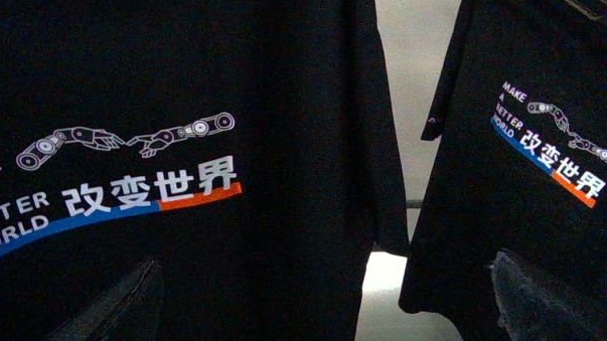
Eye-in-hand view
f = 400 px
Operator: How far forward, along the gripper's axis, is the black T-shirt at pixel (176, 97) from the tips of the jaws (meters)? Round it.
Robot: 0.24
Operator: left/right distance from the fingertips to the black T-shirt at pixel (176, 97)
(in meters) Round it. Positive means right.
Robot: -0.10
